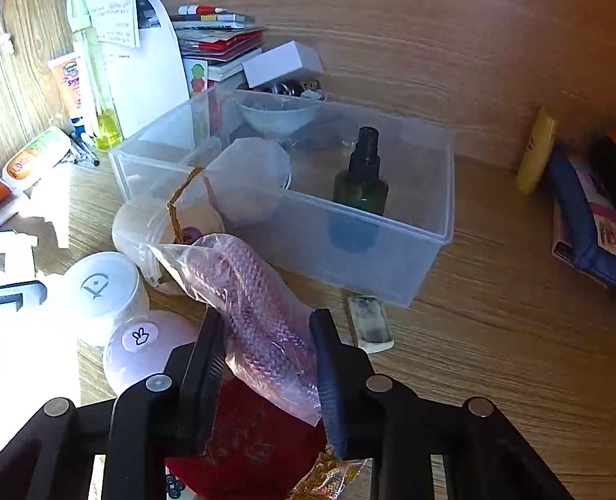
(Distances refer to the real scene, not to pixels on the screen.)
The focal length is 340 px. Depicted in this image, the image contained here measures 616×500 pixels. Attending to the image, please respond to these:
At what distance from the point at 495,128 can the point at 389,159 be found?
0.171 metres

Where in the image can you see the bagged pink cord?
(265, 316)

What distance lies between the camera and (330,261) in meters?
0.231

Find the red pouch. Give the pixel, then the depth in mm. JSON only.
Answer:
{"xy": [253, 447], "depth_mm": 146}

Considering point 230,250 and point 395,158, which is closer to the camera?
point 230,250

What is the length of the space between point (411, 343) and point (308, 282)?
0.088 m

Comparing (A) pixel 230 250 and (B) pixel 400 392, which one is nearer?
(B) pixel 400 392

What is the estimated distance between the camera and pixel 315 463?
14.6cm

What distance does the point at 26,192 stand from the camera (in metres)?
0.321

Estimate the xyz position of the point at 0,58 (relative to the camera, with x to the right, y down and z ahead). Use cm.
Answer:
(-38.9, -24.9, 24.9)

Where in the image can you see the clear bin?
(380,254)

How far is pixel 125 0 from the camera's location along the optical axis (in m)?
0.225

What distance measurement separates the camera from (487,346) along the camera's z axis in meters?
0.215

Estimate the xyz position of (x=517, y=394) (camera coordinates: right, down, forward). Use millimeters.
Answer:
(146, 99, 186)

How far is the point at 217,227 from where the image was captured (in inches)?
9.15

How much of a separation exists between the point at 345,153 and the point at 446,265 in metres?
0.155

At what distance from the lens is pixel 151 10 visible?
0.851ft

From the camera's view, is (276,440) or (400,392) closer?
(400,392)

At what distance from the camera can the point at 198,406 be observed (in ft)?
0.234

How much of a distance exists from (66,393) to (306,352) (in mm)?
174
